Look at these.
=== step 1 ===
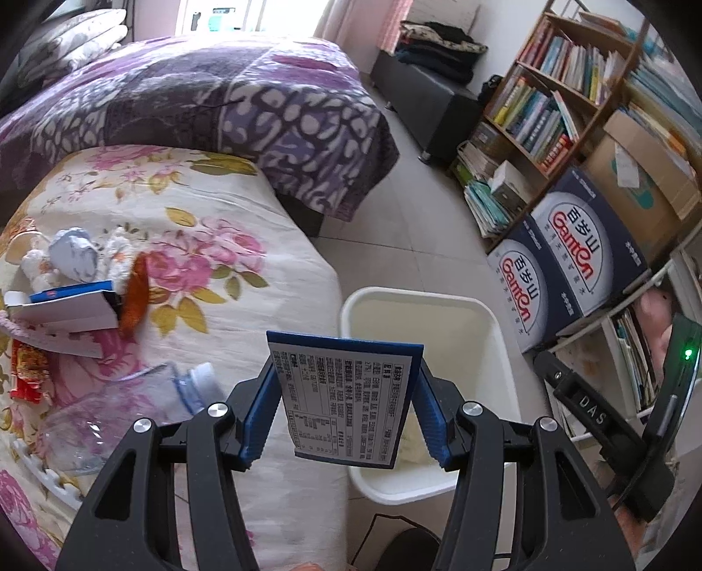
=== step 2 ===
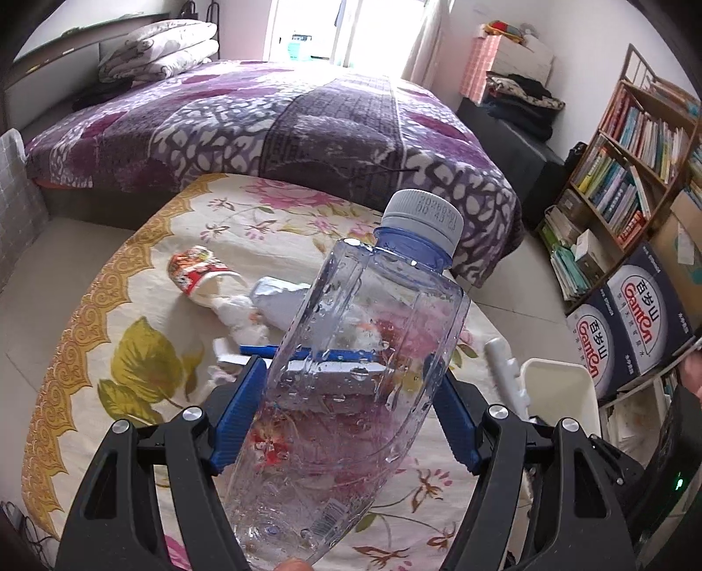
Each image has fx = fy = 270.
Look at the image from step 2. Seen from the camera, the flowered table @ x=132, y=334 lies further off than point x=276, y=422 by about 6 in.
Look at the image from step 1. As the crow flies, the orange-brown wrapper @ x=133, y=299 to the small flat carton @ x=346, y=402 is 9 in.
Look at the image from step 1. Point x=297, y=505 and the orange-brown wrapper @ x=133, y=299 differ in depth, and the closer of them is point x=297, y=505.
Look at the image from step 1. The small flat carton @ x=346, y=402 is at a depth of 4 in.
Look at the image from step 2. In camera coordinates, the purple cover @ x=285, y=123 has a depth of 18 in.
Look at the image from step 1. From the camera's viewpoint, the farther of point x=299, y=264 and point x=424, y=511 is point x=424, y=511.
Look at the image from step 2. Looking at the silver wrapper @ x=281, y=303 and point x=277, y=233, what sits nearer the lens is the silver wrapper @ x=281, y=303.
